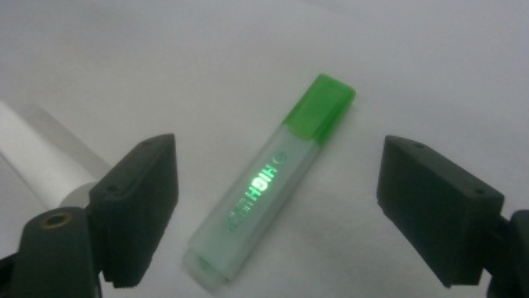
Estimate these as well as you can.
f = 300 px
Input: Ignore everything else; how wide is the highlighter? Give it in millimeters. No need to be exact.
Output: 24 mm
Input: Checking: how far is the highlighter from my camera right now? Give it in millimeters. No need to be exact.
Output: 142 mm
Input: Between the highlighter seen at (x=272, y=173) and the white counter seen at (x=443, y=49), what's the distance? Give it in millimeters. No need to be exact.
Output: 137 mm
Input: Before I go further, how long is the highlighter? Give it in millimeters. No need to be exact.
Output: 122 mm
